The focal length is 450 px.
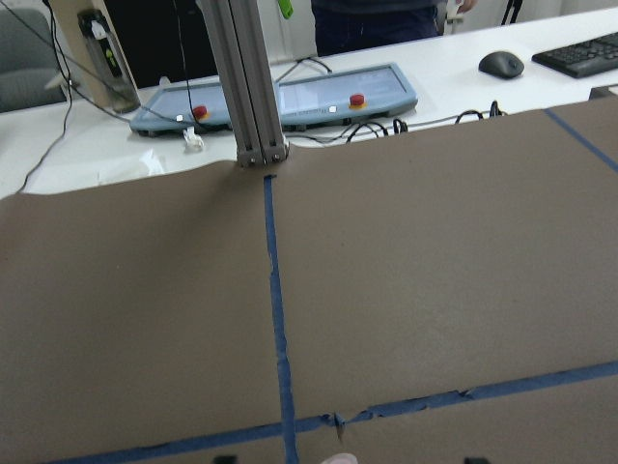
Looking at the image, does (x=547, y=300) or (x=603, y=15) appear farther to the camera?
(x=603, y=15)

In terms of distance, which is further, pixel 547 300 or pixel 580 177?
pixel 580 177

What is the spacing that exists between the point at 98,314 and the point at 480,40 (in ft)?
3.808

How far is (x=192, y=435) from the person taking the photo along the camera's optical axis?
0.328m

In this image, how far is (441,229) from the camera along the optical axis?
1.537 ft

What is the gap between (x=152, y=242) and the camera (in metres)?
0.517

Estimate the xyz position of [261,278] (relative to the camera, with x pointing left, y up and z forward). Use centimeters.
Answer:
(4.9, -4.8, 44.7)

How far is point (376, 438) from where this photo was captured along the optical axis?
30.9 centimetres

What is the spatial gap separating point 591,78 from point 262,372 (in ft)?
3.104

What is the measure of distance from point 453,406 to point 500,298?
0.116 metres

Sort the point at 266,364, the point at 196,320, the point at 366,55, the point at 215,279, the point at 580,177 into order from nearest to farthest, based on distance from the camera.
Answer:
the point at 266,364 → the point at 196,320 → the point at 215,279 → the point at 580,177 → the point at 366,55

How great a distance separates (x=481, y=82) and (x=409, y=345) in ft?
2.629

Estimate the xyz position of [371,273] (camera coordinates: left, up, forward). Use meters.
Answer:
(-0.059, -0.041, 0.433)

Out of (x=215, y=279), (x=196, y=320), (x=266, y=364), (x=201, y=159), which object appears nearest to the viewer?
(x=266, y=364)

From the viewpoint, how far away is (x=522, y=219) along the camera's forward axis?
0.464m

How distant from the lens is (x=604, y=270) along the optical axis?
0.399 m

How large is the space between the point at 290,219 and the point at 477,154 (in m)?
0.257

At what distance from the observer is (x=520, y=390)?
32.3cm

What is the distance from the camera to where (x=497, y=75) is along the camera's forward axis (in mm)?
988

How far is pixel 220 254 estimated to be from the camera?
19.05 inches

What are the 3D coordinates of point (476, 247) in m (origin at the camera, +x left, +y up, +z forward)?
(-0.165, -0.017, 0.442)

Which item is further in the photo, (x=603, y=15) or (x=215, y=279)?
(x=603, y=15)

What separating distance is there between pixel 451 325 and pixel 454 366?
0.040 metres
